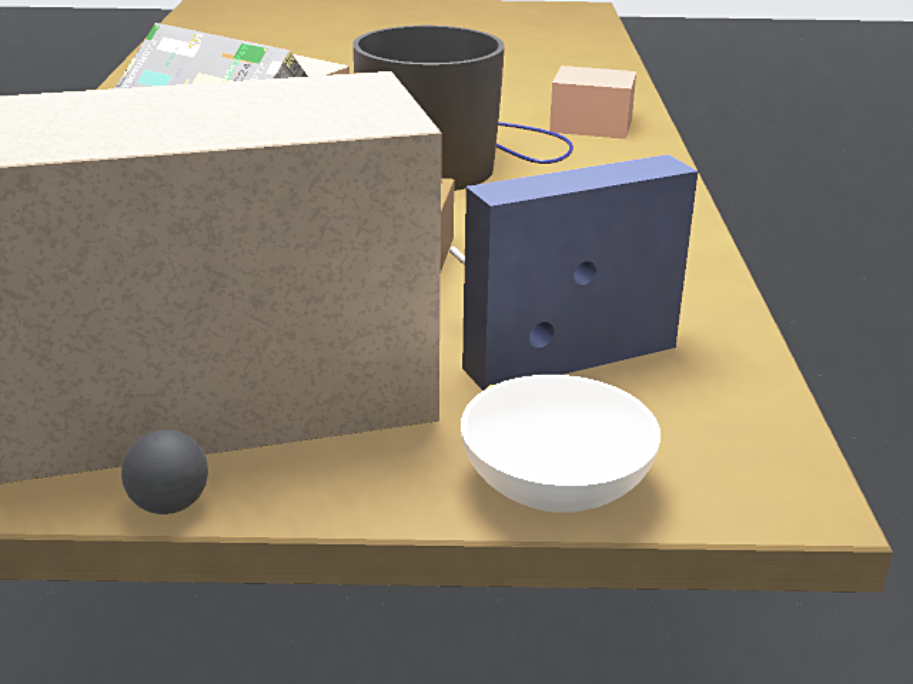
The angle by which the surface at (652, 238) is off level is 90°.
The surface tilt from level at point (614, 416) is 63°.
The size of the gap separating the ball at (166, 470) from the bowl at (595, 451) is 5.2 inches.
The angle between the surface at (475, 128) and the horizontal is 87°.
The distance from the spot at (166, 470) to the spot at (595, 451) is 9.0 inches.
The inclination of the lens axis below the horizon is 29°.
